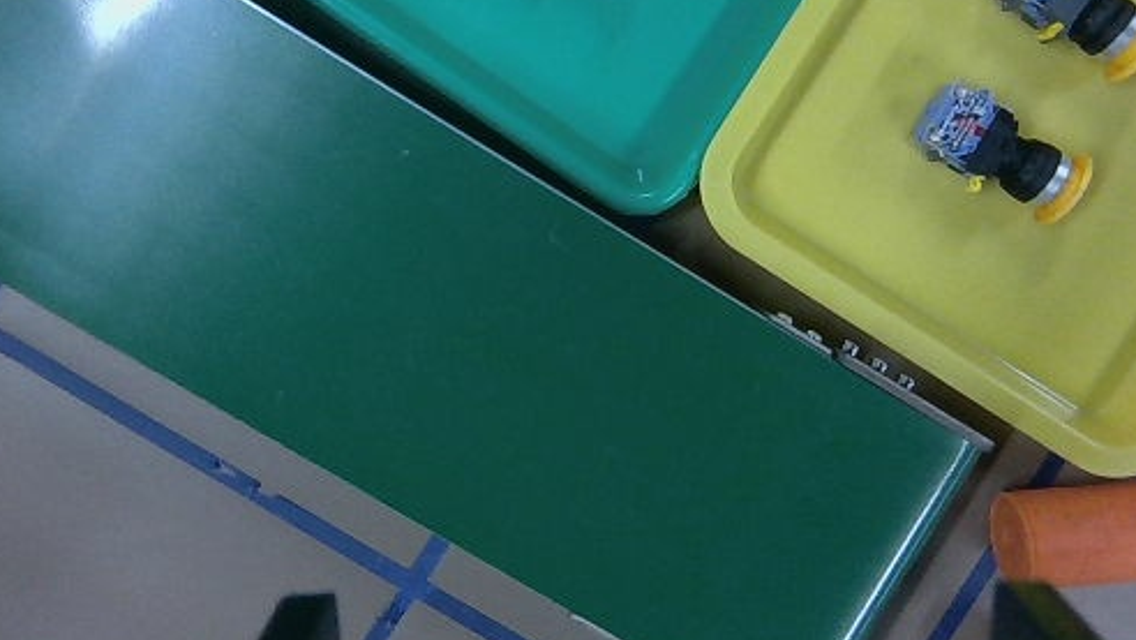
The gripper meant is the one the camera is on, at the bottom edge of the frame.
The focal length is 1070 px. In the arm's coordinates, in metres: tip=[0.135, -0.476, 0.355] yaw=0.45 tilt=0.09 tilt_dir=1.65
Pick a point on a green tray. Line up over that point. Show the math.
Green tray: at (608, 68)
Going straight down, the gripper lands at: (588, 359)
Offset right in the picture ≈ 0.014 m
Offset up in the picture ≈ 0.131 m
Picture right, in the arm's axes = (cos(yaw), sin(yaw)) = (cos(0.45), sin(0.45)) = (0.900, 0.435)
Picture up, in the arm's axes = (-sin(yaw), cos(yaw)) = (-0.435, 0.900)
Move = offset right × picture right + offset up × picture up = 0.014 × (0.900, 0.435) + 0.131 × (-0.435, 0.900) = (-0.044, 0.124) m
Goal = tip + move = (0.135, -0.476) + (-0.044, 0.124) = (0.091, -0.352) m
Length of the move = √((-0.044)² + 0.124²) = 0.132 m
Lined up to begin with (within 0.02 m)? 0.132 ≥ 0.02, so no
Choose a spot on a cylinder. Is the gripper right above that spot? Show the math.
Cylinder: at (1116, 530)
Going straight down, the gripper lands at: (588, 359)
Offset right in the picture ≈ 0.248 m
Offset up in the picture ≈ -0.093 m
Picture right, in the arm's axes = (cos(yaw), sin(yaw)) = (cos(0.45), sin(0.45)) = (0.900, 0.435)
Picture up, in the arm's axes = (-sin(yaw), cos(yaw)) = (-0.435, 0.900)
Move = offset right × picture right + offset up × picture up = 0.248 × (0.900, 0.435) + (-0.093) × (-0.435, 0.900) = (0.264, 0.024) m
Goal = tip + move = (0.135, -0.476) + (0.264, 0.024) = (0.399, -0.452) m
Length of the move = √(0.264² + 0.024²) = 0.265 m
Lined up (within 0.02 m)? 0.265 ≥ 0.02, so no
